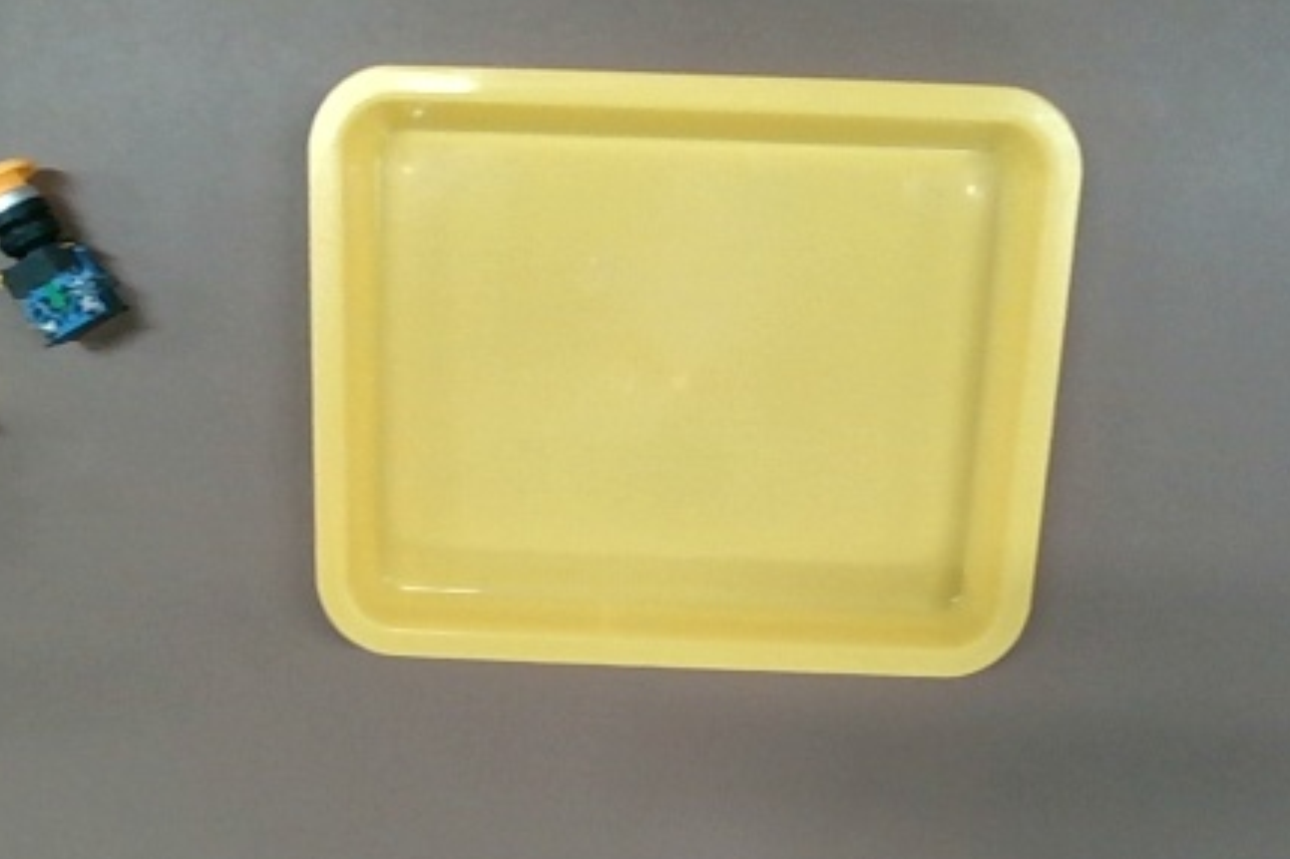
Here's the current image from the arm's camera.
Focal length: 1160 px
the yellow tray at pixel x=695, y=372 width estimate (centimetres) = 33.1
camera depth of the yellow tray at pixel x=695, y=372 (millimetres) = 542
